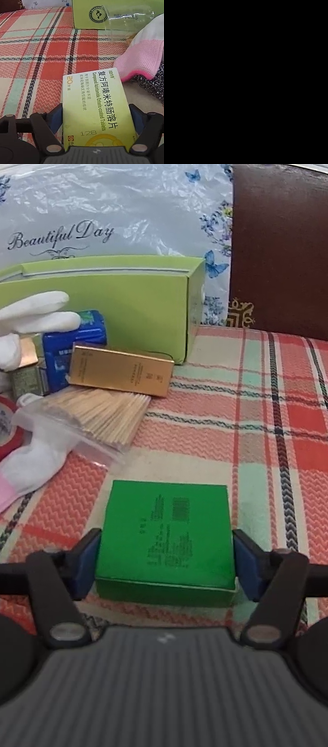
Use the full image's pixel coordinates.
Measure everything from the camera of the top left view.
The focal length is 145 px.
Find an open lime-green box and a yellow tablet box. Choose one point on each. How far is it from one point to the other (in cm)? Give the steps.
Open lime-green box: pixel (129, 3), depth: about 23.0 cm
Yellow tablet box: pixel (96, 106), depth: about 12.7 cm
Offset across the image: about 16.1 cm
Depth offset = 23.0 - 12.7 = 10.3 cm
Straight-line distance = sqrt(offset across the image^2 + depth offset^2) = sqrt(16.1^2 + 10.3^2) = 19.1 cm
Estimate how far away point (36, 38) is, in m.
0.251
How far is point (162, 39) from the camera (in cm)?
16.1
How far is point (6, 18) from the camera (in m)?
0.323
